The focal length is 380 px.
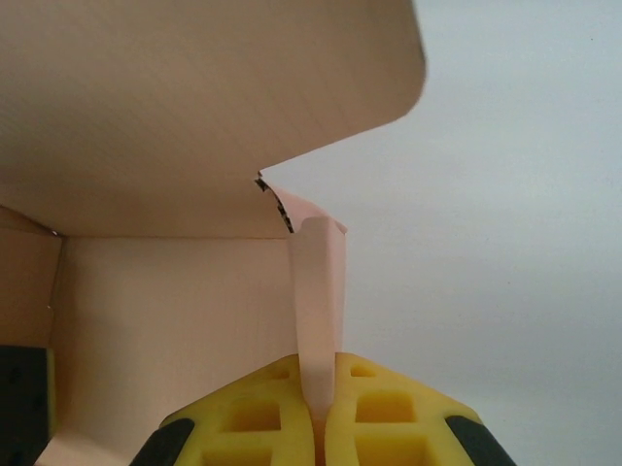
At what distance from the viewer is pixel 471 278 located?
209 millimetres

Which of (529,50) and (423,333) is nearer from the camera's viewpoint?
(423,333)

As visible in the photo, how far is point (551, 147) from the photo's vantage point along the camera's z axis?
0.239 m

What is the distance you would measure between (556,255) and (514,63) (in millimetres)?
153

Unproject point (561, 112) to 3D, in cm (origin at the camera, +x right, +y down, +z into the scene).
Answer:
(16.5, -8.0, 25.0)

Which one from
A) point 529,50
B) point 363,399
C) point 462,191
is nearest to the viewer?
point 363,399

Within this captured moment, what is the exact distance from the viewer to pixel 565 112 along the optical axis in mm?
250

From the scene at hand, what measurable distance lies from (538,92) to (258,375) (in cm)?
27.7

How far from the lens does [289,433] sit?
0.060 meters

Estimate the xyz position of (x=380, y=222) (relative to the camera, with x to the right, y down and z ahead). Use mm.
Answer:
(41, -5, 233)

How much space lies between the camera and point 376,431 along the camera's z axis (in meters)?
0.060

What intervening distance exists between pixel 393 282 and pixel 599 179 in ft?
0.458

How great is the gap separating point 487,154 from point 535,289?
91mm

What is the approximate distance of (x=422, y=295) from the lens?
20.9 centimetres

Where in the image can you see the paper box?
[165,320]

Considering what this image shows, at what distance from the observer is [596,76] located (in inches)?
10.20

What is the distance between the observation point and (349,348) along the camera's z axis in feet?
0.662

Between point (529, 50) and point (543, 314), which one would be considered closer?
point (543, 314)
